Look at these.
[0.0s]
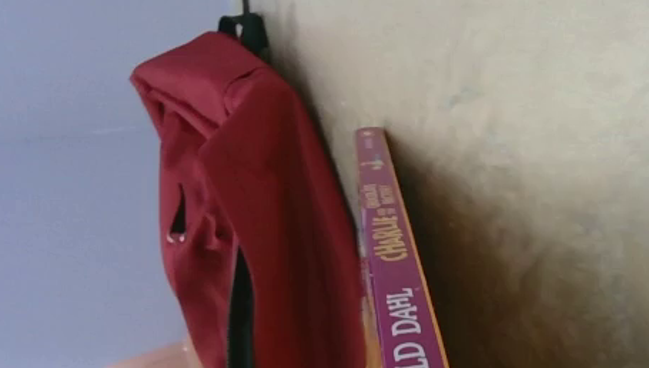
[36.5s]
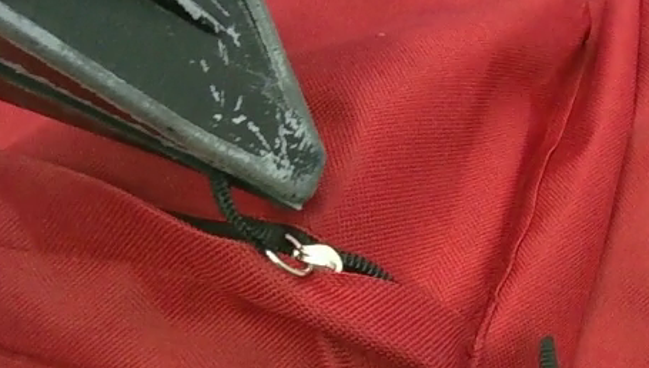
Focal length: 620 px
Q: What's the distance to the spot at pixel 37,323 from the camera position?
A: The spot at pixel 37,323 sits about 17.5 cm away.
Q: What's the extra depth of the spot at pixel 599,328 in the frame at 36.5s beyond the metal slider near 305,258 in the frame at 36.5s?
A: 2.9 cm.
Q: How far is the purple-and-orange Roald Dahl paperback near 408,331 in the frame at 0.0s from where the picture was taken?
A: Somewhere near 12.8 cm.
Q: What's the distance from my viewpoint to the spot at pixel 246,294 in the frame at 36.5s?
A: I'd estimate 14.9 cm.
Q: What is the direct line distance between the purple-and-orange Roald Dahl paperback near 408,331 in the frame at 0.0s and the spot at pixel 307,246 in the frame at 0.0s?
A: Approximately 22.3 cm.
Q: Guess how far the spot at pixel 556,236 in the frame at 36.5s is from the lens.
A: It's roughly 16.9 cm from the lens.
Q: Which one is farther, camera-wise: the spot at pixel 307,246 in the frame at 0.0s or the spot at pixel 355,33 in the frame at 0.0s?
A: The spot at pixel 307,246 in the frame at 0.0s.
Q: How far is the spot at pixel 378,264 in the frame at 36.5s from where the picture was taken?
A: Approximately 14.9 cm.
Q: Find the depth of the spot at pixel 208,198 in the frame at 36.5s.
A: 17.3 cm.
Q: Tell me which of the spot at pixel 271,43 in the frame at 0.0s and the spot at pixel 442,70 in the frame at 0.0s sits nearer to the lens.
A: That would be the spot at pixel 442,70 in the frame at 0.0s.
